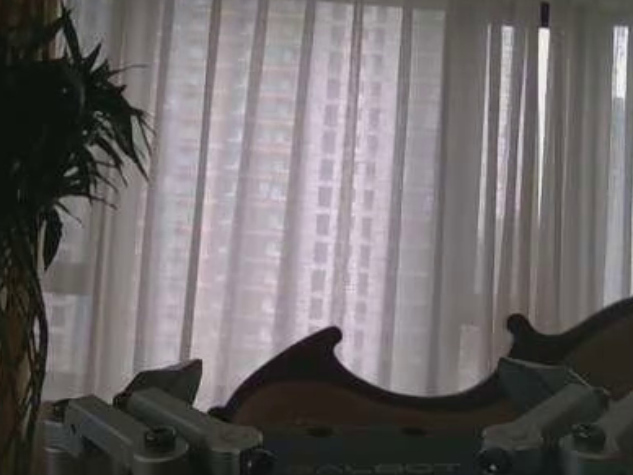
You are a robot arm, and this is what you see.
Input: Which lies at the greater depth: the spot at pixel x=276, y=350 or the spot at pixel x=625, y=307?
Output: The spot at pixel x=276, y=350
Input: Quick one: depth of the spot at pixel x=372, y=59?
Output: 2.55m
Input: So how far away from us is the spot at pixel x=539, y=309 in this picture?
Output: 2.51m
